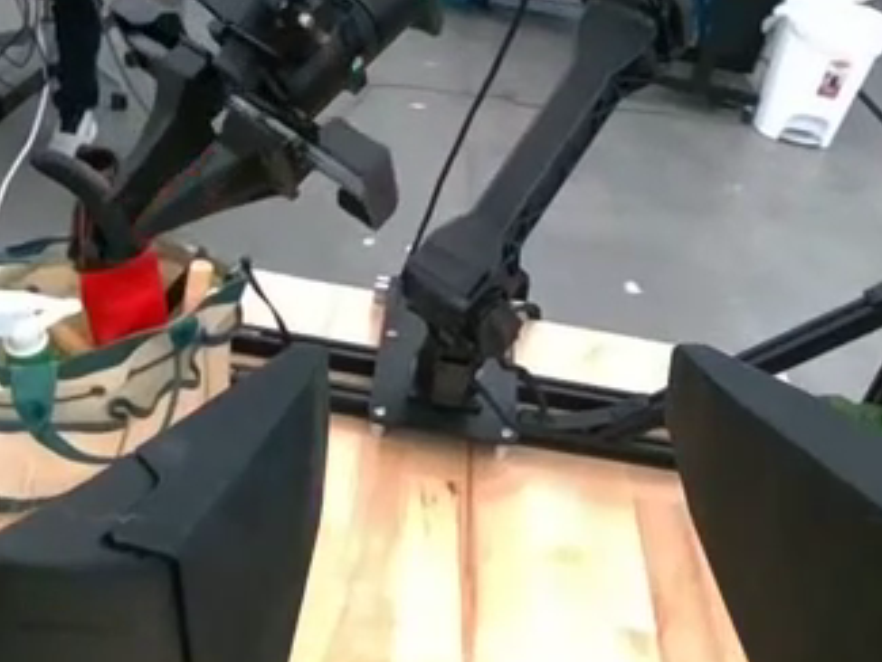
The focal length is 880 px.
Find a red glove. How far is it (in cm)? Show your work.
Location: (126, 299)
Endpoints: (84, 310), (163, 282)
Apparent size = √((163 - 84)² + (310 - 282)²) = 84 px
Physical size ≈ 5.5 cm
Distance from the camera = focal length × physical size / apparent size = 880 × 5.5 / 84 = 57.6 cm
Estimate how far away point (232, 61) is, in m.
0.44
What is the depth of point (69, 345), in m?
0.57
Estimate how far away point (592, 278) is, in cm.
266.7
